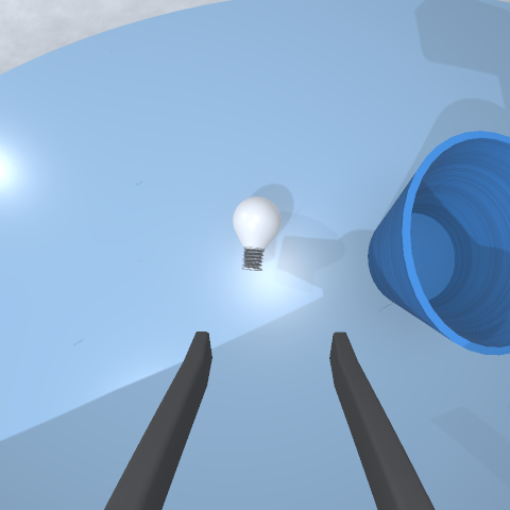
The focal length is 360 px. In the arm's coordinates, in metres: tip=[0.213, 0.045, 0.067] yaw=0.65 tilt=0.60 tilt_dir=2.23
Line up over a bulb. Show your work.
Bulb: at (256, 228)
Where the gripper would land, going straight down: (272, 325)
Offset right in the picture ≈ -0.008 m
Offset up in the picture ≈ 0.054 m
Picture right, in the arm's axes = (cos(yaw), sin(yaw)) = (cos(0.65), sin(0.65)) = (0.796, 0.605)
Picture up, in the arm's axes = (-sin(yaw), cos(yaw)) = (-0.605, 0.796)
Move = offset right × picture right + offset up × picture up = -0.008 × (0.796, 0.605) + 0.054 × (-0.605, 0.796) = (-0.039, 0.038) m
Goal = tip + move = (0.213, 0.045) + (-0.039, 0.038) = (0.174, 0.083) m
Distance to move = √((-0.039)² + 0.038²) = 0.054 m
Lined up before moving (within 0.02 m)? 0.054 ≥ 0.02, so no
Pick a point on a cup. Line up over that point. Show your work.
Cup: at (478, 244)
Where the gripper would land, going straight down: (272, 325)
Offset right in the picture ≈ 0.119 m
Offset up in the picture ≈ 0.045 m
Picture right, in the arm's axes = (cos(yaw), sin(yaw)) = (cos(0.65), sin(0.65)) = (0.796, 0.605)
Picture up, in the arm's axes = (-sin(yaw), cos(yaw)) = (-0.605, 0.796)
Move = offset right × picture right + offset up × picture up = 0.119 × (0.796, 0.605) + 0.045 × (-0.605, 0.796) = (0.067, 0.108) m
Goal = tip + move = (0.213, 0.045) + (0.067, 0.108) = (0.280, 0.153) m
Distance to move = √(0.067² + 0.108²) = 0.127 m
Lined up before moving (within 0.02 m)? 0.127 ≥ 0.02, so no
